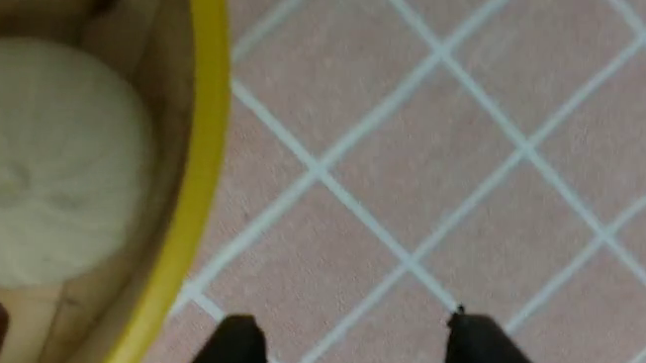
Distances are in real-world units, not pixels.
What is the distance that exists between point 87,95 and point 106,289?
5.6 centimetres

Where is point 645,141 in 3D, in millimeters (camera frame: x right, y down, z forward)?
(95, -12, 261)

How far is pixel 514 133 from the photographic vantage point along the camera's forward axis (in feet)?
0.815

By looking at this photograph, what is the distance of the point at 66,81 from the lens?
18.4cm

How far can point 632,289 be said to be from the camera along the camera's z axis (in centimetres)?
27.4

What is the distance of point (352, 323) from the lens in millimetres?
249

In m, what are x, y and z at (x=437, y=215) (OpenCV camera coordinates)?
(0.032, 0.009, 0.248)

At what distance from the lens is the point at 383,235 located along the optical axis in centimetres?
24.5

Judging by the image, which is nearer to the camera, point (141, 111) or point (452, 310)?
point (141, 111)

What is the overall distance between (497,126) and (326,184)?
5.1 cm

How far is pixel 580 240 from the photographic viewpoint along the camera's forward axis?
264 mm

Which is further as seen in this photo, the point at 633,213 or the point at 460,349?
the point at 633,213

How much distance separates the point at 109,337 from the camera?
0.208 m

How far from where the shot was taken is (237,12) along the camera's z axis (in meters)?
0.219

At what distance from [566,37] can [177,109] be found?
0.110 m

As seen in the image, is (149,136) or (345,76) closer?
(149,136)

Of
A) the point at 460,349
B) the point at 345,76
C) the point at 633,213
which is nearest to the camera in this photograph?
the point at 460,349

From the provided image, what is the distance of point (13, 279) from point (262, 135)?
71 millimetres

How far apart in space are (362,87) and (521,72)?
0.046m

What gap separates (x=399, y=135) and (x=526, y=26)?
46 mm

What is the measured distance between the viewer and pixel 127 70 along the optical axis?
0.207 meters

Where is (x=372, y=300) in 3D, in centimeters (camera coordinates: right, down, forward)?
(1.4, 3.3, 24.9)

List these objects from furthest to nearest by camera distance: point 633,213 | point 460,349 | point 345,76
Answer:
point 633,213, point 345,76, point 460,349
